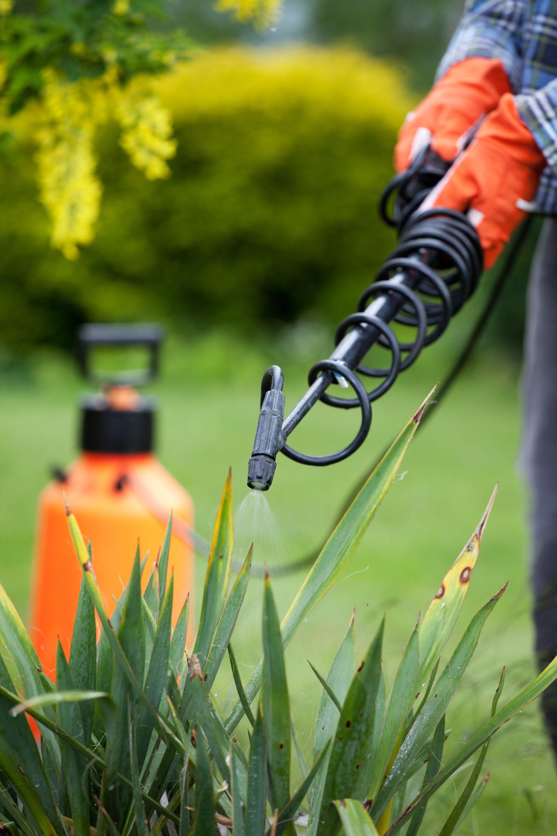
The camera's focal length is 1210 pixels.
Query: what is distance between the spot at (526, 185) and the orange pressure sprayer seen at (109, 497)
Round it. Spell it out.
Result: Two feet.
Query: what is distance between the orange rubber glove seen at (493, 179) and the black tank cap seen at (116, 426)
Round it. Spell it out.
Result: Two feet.
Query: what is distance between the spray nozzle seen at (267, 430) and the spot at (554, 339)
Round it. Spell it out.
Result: Two feet.
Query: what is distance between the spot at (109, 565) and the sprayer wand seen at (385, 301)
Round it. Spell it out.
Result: Two feet.
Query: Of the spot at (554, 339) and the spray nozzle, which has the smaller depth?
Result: The spray nozzle.
